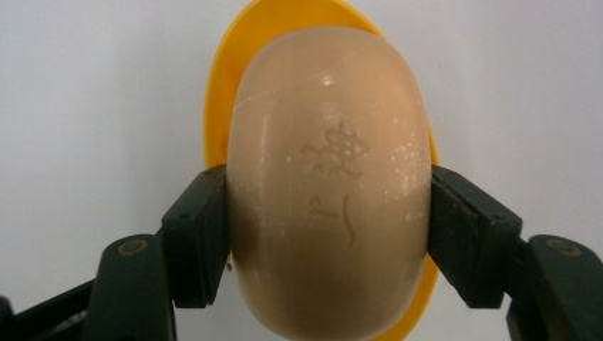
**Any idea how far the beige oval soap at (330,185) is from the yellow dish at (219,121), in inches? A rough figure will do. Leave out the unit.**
2

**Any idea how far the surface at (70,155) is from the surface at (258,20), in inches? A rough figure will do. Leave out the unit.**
5

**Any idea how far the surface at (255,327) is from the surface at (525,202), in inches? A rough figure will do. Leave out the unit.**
6

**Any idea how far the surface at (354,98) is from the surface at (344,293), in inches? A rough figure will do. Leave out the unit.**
2

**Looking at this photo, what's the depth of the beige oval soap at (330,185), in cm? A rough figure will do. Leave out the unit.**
7

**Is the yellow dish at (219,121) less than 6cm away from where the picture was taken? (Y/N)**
N

